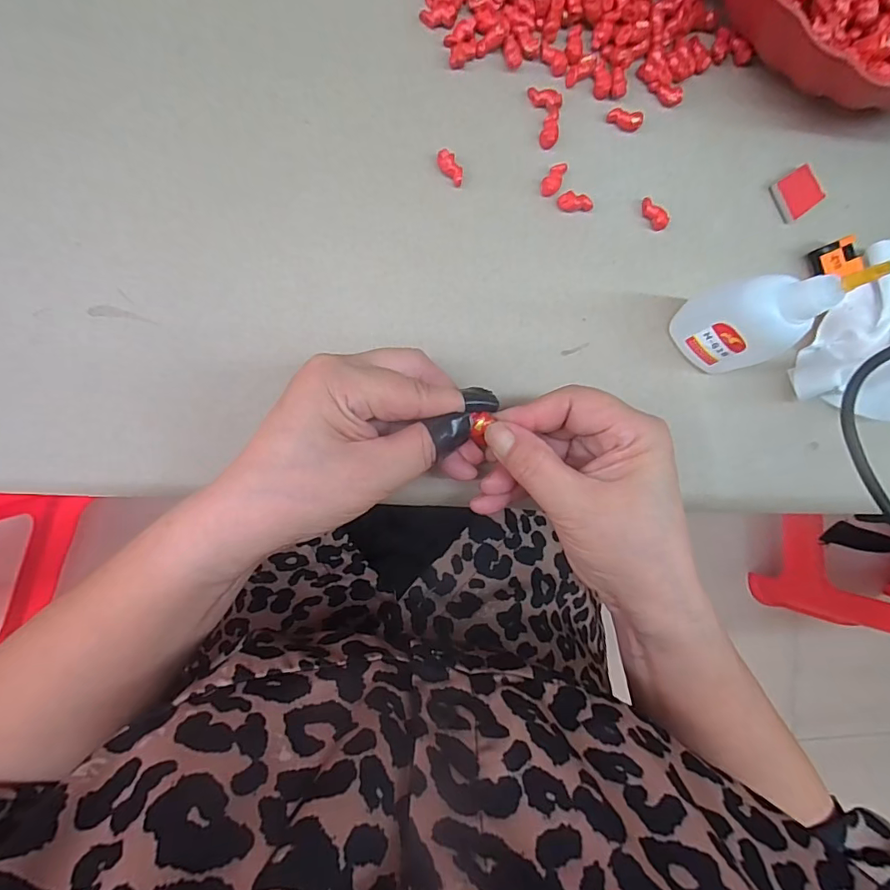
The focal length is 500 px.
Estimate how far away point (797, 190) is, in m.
0.281
